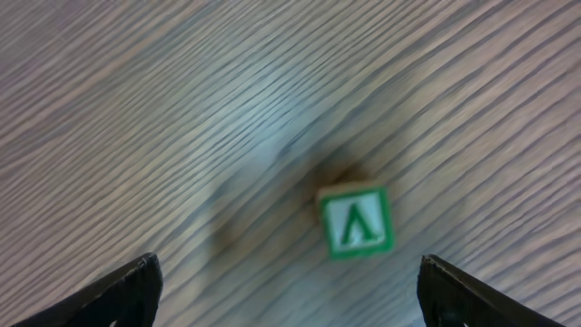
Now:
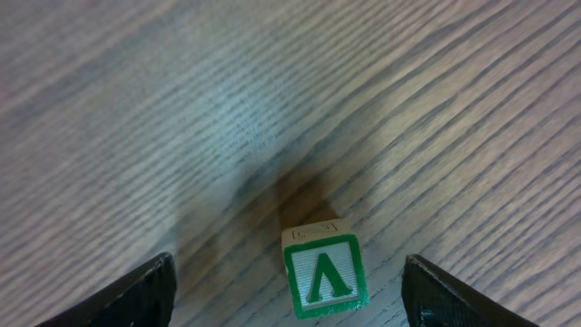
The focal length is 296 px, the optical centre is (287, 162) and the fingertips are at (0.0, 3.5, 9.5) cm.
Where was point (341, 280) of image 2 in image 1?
[371, 227]
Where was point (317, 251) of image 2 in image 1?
[351, 202]
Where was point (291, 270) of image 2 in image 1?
[327, 217]
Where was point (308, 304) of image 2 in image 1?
[341, 246]
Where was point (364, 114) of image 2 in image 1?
[396, 83]
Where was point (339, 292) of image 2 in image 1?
[369, 236]
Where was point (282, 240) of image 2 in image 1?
[317, 196]
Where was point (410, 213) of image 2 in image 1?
[435, 176]
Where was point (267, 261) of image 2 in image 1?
[304, 215]
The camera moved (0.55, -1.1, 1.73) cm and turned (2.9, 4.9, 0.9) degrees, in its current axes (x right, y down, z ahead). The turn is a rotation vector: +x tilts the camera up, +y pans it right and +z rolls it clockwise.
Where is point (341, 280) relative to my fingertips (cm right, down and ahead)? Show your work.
In image 1: (371, 227)
Lens distortion: small
Without the rotation = (371, 227) rotated by (-2.9, -4.9, -0.9) degrees = (346, 240)
Disparity in y = 240 - 280 = -40 px
Pixels from centre = 240 - 162 = 78 px
Depth = (focal length · move down - pixels from centre · move ahead) / disparity = (296 · (-1.1) - 78 · 1.73) / (-40) = (-325.6 - 134.94) / (-40) = -460.54 / (-40) = 11.5 cm
Right of the camera = (x - centre x) · depth / focal length = (341 - 287) · 11.5 / 296 = 2.1 cm
Down from the camera = (y - centre y) · depth / focal length = (280 - 162) · 11.5 / 296 = 4.6 cm
From the fingertips = (right, down, depth) - fingertips = (2.1, 4.6, 11.5) - (0.0, 3.5, 9.5) = (2.1, 1.1, 2.0) cm
Would the fingertips close on that exact spot? no
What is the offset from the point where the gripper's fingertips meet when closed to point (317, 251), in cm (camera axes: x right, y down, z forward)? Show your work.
In image 1: (351, 202)
Lens distortion: small
Without the rotation = (351, 202) rotated by (-2.9, -4.9, -0.9) degrees = (326, 216)
Disparity in y = 216 - 251 = -35 px
Pixels from centre = 216 - 162 = 54 px
Depth = (focal length · move down - pixels from centre · move ahead) / disparity = (296 · (-1.1) - 54 · 1.73) / (-35) = (-325.6 - 93.42) / (-35) = -419.02 / (-35) = 12.0 cm
Right of the camera = (x - centre x) · depth / focal length = (317 - 287) · 12.0 / 296 = 1.2 cm
Down from the camera = (y - centre y) · depth / focal length = (251 - 162) · 12.0 / 296 = 3.6 cm
From the fingertips = (right, down, depth) - fingertips = (1.2, 3.6, 12.0) - (0.0, 3.5, 9.5) = (1.2, 0.1, 2.5) cm
Would the fingertips close on that exact spot? no
